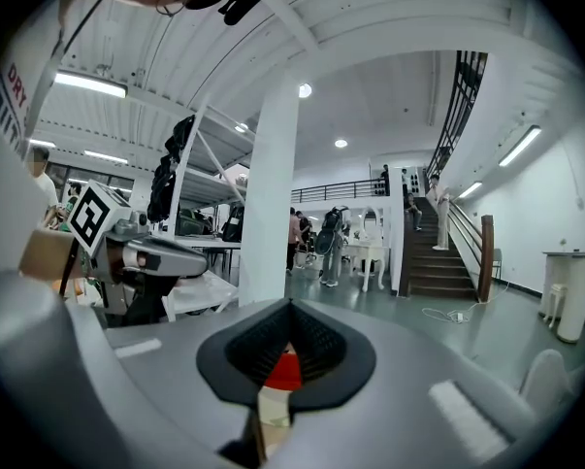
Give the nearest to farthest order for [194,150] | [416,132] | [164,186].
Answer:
1. [164,186]
2. [194,150]
3. [416,132]

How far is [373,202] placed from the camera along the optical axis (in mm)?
5377

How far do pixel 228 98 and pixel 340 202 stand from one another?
18.881 feet

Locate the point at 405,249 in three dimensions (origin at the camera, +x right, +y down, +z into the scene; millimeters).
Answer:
(1722, 241, 1923)

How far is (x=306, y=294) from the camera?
7.387ft

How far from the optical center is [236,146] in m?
1.129

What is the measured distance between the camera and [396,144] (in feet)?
15.620

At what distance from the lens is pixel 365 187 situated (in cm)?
607.2

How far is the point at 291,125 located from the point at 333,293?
2.332 m

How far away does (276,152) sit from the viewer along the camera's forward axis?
2.974ft

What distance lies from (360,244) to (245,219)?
228.4cm

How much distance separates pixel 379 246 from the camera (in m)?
2.363

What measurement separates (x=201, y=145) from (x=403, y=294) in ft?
10.448

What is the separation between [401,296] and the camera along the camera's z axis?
6.186ft

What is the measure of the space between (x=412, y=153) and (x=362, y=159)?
2358mm

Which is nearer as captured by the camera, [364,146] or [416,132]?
[416,132]

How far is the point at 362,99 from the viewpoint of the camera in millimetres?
3474

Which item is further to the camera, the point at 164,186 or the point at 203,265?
the point at 164,186

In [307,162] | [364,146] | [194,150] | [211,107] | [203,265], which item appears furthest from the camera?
[307,162]

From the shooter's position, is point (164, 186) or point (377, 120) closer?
point (164, 186)

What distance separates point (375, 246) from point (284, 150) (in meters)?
2.169

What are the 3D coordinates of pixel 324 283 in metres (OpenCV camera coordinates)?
(0.596, 0.910, 2.645)

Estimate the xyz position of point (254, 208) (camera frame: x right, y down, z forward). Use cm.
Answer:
(-24.6, -16.9, 92.1)
